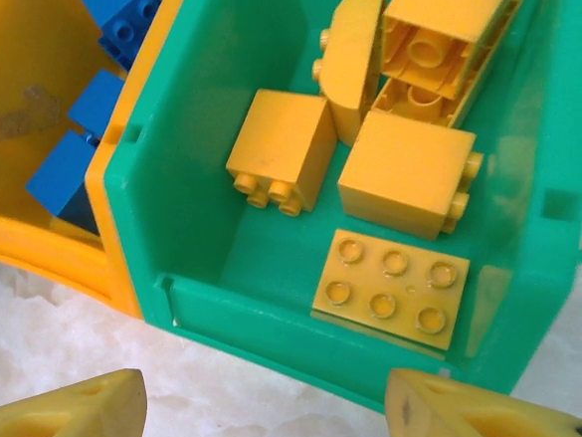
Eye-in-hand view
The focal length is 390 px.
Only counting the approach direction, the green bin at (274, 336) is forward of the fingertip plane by three centimetres.
